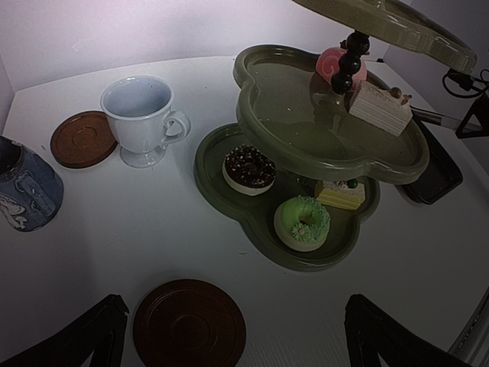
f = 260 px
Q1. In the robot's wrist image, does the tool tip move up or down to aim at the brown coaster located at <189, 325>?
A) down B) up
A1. A

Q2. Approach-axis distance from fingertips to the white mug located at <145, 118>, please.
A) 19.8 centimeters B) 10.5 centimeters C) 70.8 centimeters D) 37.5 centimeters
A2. A

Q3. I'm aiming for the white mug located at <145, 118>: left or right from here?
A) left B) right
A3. A

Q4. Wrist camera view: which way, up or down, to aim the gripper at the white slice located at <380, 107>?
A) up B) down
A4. A

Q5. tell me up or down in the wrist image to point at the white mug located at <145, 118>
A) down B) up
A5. B

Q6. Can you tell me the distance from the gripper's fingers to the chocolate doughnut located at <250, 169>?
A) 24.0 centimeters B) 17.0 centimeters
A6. A

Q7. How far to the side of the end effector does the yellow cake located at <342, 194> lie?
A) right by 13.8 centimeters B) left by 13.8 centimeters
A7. A

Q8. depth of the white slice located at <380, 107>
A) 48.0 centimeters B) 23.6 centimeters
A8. B

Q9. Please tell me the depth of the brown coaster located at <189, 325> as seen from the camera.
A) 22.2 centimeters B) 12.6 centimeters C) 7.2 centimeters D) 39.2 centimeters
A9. A

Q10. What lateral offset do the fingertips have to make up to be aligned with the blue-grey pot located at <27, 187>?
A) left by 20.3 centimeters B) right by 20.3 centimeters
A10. A

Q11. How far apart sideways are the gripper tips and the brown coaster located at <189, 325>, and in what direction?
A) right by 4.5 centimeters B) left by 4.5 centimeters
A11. B

